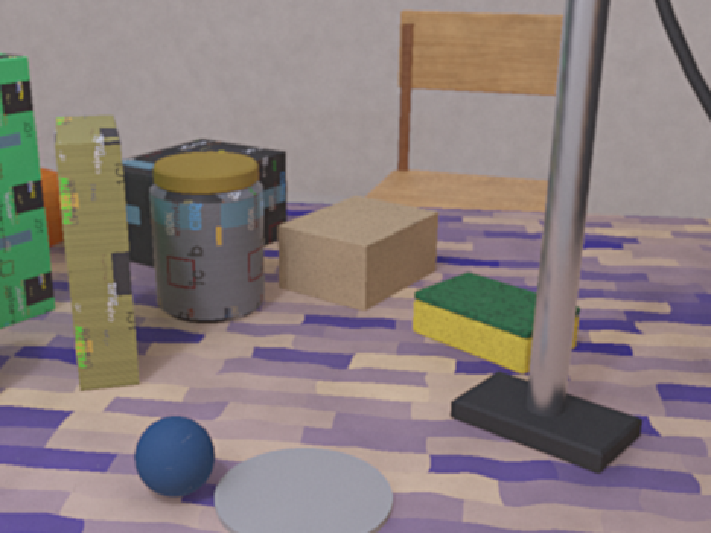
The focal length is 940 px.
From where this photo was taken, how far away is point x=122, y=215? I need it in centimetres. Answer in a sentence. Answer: It's 59.0 cm away.
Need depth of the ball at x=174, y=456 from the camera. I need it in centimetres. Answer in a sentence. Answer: I'd say 48.5 cm.
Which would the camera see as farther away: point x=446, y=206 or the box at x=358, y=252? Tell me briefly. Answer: Looks like point x=446, y=206.
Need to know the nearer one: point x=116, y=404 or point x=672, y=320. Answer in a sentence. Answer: Point x=116, y=404 is closer.
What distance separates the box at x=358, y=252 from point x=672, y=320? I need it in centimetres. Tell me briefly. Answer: Roughly 25.4 cm in a straight line.
